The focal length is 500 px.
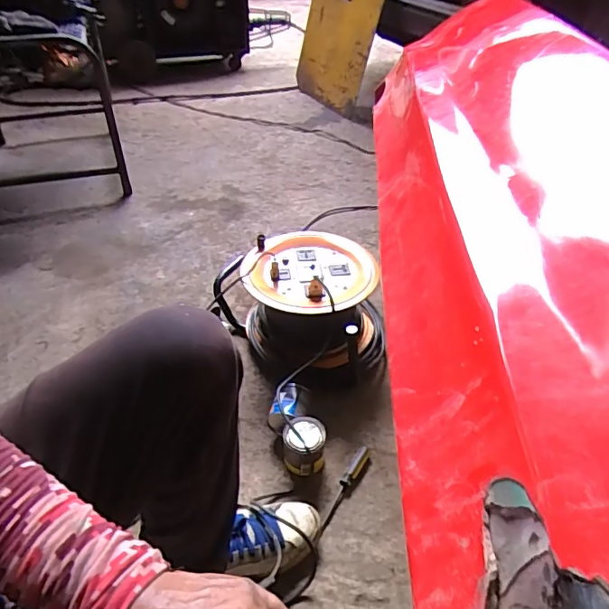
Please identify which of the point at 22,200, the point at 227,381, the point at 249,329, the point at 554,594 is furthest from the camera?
the point at 22,200

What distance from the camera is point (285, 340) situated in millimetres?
1089

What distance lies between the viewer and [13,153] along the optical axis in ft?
6.91

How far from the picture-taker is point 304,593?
0.76 metres

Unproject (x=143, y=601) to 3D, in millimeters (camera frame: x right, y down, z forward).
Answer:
(-98, 180, 307)

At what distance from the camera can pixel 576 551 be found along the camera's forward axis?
22.7cm

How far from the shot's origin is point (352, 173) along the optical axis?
6.165 feet

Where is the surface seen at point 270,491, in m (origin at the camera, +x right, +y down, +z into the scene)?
(-0.060, 0.329, 0.889)

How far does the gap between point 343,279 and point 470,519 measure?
79.4cm

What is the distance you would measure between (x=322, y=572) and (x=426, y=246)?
1.860 ft

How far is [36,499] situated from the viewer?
13.19 inches

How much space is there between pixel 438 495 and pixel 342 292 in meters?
0.73

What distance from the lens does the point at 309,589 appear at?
0.76m

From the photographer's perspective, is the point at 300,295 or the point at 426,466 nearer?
the point at 426,466

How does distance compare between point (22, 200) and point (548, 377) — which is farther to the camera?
point (22, 200)

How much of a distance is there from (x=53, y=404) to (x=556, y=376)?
0.40m

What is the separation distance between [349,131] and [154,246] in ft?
3.80

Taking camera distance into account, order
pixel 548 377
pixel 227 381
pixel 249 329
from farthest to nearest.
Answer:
pixel 249 329
pixel 227 381
pixel 548 377

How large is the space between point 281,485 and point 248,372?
0.28m

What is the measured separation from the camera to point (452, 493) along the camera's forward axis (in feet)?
1.01

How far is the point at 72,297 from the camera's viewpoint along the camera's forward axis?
136.2 centimetres

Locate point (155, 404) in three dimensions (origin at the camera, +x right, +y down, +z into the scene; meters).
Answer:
(-0.132, 0.089, 0.449)
